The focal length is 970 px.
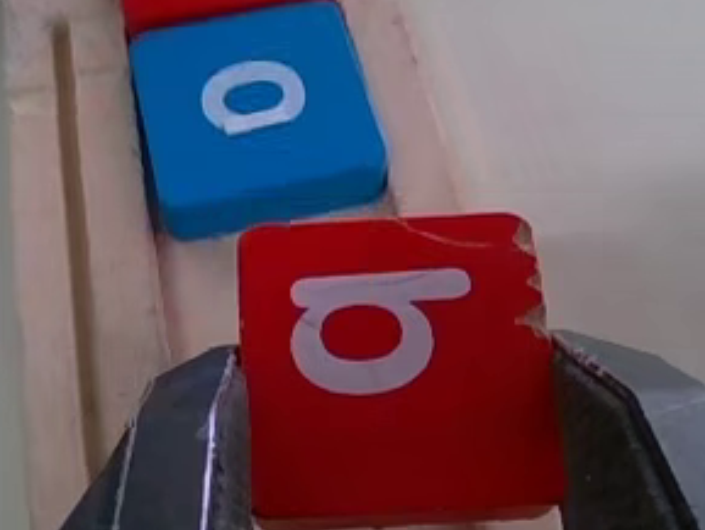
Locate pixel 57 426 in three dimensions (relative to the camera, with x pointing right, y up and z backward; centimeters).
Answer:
(-3.7, -2.0, -11.7)

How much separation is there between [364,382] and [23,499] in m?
0.048

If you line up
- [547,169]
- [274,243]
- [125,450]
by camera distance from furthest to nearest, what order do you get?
[547,169] > [274,243] > [125,450]

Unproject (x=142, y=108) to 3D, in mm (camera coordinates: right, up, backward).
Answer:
(-30, 22, -135)

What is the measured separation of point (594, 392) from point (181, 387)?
0.037 metres

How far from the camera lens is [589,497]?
0.282 ft

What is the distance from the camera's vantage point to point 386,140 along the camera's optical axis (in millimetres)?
145

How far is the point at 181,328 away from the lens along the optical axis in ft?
0.416

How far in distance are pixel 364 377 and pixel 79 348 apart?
4.4 centimetres

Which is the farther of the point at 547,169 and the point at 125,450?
the point at 547,169

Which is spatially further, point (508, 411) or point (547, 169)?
point (547, 169)

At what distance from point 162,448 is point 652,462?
3.7 cm

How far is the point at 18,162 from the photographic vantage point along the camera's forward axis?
13.7cm

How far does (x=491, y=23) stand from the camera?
16.0 centimetres

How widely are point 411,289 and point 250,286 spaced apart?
0.017 metres

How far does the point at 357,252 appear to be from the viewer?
0.105 meters

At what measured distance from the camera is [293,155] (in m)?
0.133

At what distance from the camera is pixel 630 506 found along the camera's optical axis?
0.074 m

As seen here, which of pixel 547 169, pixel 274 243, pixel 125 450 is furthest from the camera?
pixel 547 169

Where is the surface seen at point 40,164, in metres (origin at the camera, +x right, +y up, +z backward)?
(-0.045, 0.015, -0.137)

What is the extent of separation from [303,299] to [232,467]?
2.6 centimetres

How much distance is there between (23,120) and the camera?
0.141m

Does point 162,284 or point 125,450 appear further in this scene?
point 162,284
